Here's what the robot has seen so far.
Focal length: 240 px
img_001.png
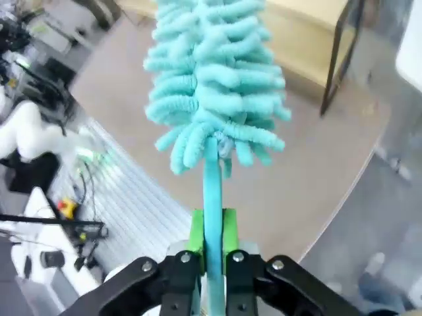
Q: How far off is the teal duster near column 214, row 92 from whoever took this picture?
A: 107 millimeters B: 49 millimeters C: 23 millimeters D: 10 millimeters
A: A
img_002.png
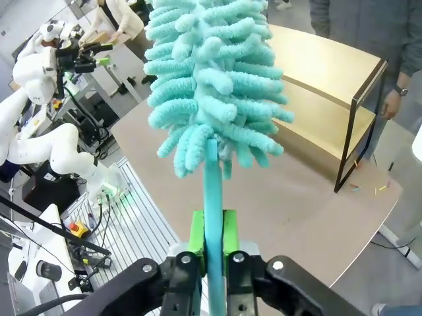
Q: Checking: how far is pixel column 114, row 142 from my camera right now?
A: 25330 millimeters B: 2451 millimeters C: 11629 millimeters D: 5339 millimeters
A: B
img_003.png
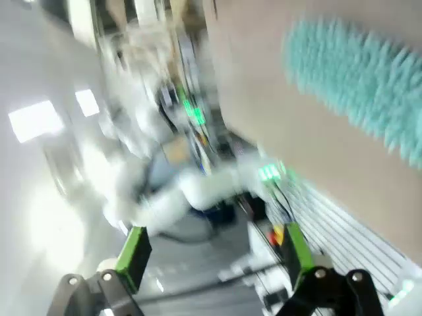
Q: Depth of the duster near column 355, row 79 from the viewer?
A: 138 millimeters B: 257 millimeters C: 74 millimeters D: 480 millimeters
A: B
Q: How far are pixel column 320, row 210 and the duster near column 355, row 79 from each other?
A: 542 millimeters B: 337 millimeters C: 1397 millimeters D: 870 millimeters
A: A
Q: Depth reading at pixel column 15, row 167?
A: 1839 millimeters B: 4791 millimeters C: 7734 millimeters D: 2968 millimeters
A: A
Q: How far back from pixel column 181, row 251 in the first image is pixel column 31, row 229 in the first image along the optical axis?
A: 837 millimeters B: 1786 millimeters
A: A
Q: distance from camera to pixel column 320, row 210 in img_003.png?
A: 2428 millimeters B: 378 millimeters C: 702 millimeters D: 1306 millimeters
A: C
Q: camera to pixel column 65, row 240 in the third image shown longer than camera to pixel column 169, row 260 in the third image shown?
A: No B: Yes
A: A
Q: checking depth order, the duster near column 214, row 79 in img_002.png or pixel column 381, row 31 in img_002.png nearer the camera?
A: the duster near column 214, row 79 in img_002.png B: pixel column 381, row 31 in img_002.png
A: A
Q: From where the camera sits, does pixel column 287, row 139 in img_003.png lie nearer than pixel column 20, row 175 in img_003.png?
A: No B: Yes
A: B
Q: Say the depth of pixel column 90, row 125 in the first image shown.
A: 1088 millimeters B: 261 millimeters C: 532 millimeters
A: A
